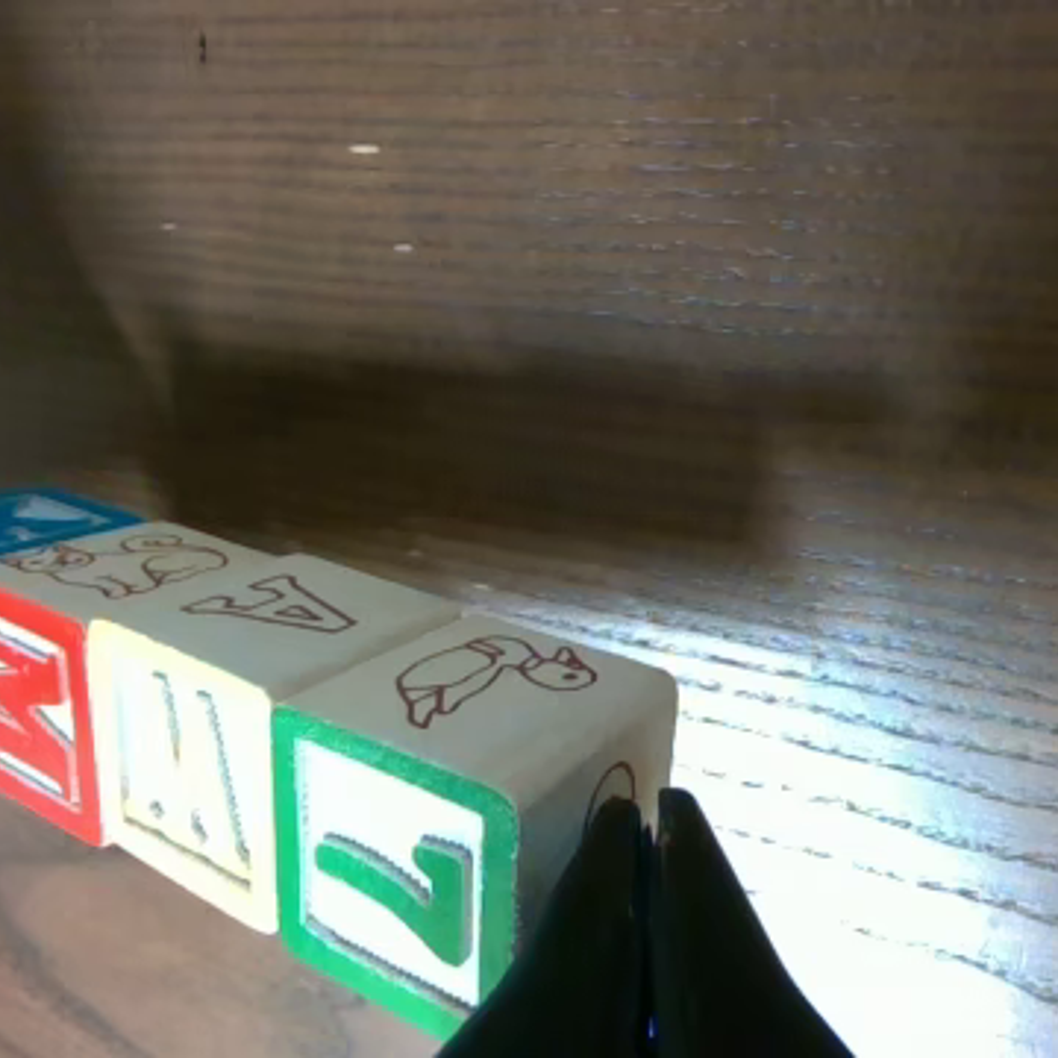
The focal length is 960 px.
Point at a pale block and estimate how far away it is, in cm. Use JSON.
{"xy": [456, 750], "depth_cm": 8.6}
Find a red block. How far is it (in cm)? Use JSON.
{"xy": [19, 636], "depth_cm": 11.3}
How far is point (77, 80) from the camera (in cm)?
17.6
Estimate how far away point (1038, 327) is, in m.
0.129
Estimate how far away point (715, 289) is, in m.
0.143
